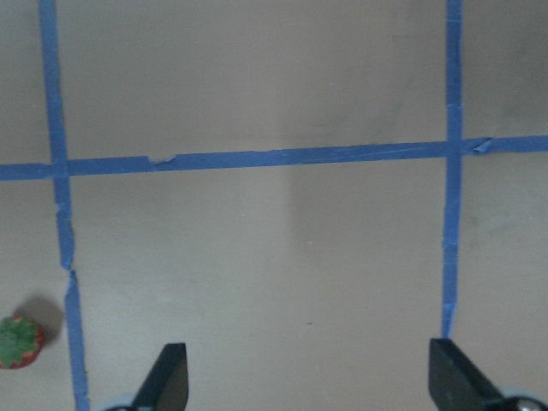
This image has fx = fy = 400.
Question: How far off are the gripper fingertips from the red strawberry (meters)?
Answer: Something like 0.176 m.

